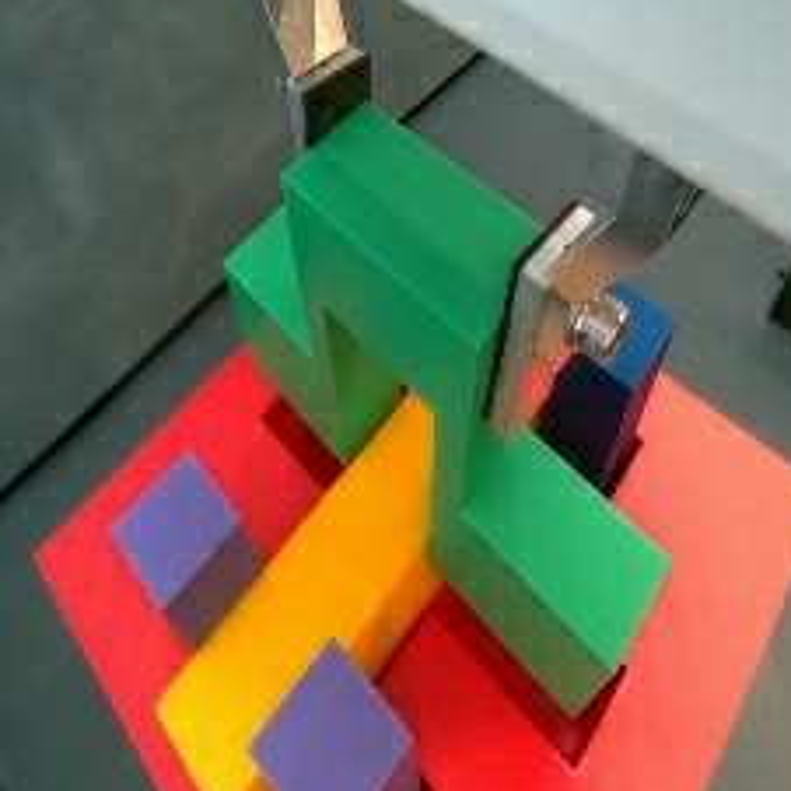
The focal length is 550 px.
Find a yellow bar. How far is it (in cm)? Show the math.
Position in the image: (358, 572)
Edge pixels: (264, 573), (385, 656)
Size in pixels = √((385 - 264)² + (656 - 573)²) = 147 px
Actual size ≈ 4.8 cm
Distance from the camera = focal length · actual size / size in pixels = 550 · 4.8 / 147 = 18.0 cm
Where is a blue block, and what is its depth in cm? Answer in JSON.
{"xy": [341, 764], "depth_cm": 13.4}
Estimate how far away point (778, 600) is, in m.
0.195
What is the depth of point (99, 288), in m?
0.329
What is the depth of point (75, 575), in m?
0.222
